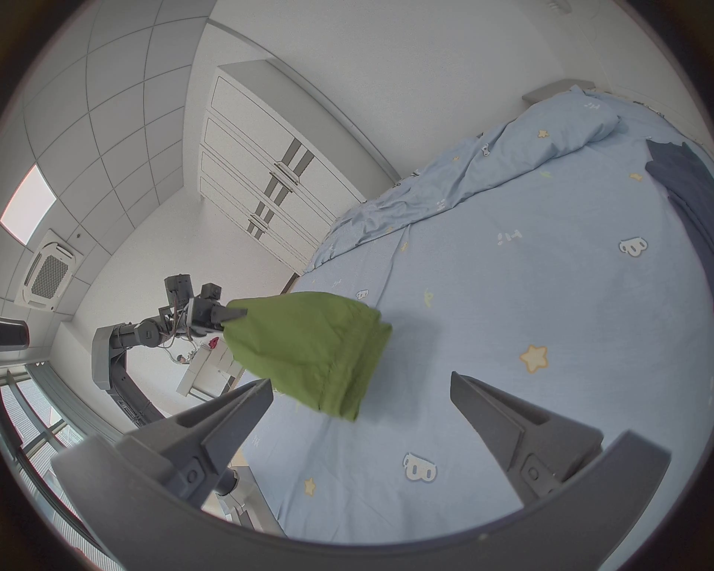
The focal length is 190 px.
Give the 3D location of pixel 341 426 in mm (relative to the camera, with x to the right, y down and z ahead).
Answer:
(-28, 263, 315)

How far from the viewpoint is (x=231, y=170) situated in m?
1.419

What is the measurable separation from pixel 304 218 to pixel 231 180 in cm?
85.0

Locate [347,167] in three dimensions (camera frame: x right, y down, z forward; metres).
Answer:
(-0.058, -0.835, 1.222)

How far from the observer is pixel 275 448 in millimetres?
382

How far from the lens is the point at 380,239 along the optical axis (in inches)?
29.02

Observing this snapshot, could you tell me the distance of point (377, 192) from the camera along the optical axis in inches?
54.15

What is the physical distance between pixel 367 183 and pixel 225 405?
59.29 inches

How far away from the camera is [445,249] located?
1.413ft

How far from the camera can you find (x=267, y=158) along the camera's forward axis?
1.232m

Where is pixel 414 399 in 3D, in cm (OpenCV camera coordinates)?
(8.9, 17.1, 26.1)

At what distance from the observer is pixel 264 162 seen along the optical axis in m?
1.266

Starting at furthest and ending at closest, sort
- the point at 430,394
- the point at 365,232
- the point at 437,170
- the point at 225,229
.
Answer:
the point at 225,229 → the point at 365,232 → the point at 437,170 → the point at 430,394

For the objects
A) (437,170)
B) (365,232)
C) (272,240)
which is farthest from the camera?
(272,240)

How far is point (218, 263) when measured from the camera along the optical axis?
2754 mm

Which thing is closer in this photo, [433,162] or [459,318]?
[459,318]

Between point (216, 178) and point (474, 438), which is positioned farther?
point (216, 178)

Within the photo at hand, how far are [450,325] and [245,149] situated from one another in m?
1.793

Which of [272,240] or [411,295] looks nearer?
[411,295]

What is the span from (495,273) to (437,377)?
0.662ft

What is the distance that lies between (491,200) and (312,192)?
4.252 feet

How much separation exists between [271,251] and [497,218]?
2.460m

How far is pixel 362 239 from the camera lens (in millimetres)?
841
